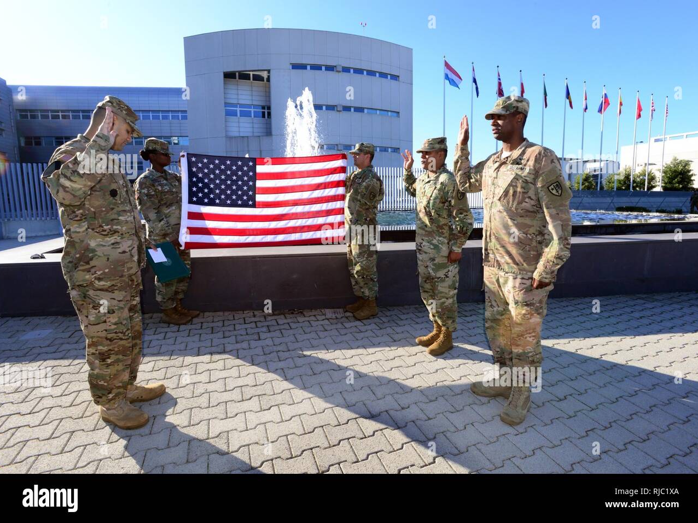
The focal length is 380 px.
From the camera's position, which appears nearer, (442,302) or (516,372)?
(516,372)

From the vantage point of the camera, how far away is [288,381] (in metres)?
3.45

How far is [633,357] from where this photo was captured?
397 cm

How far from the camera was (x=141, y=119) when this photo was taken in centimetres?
4175

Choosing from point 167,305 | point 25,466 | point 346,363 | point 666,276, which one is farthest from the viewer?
point 666,276

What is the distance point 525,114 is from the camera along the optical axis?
2796mm

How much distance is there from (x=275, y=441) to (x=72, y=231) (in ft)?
6.50

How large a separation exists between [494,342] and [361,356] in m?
1.39

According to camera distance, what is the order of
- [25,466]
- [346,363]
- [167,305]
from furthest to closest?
[167,305], [346,363], [25,466]

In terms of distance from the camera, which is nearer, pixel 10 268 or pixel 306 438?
pixel 306 438

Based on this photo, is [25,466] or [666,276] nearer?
[25,466]

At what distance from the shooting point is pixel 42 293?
501 cm

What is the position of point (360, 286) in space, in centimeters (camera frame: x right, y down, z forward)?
(15, 33, 499)

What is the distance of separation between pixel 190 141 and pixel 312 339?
3328cm

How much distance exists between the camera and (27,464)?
239 cm

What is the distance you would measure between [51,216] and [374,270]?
1574 centimetres

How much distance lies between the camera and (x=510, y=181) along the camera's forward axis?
9.08 feet

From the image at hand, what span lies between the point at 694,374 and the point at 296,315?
4.29m

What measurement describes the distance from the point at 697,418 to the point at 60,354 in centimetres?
570

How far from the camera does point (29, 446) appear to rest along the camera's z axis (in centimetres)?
256

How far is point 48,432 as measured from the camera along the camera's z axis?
272cm

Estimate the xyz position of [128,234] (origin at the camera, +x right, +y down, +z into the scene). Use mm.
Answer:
(-1631, -198, 2845)

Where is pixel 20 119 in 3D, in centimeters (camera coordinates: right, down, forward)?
(-3629, -1571, 4259)
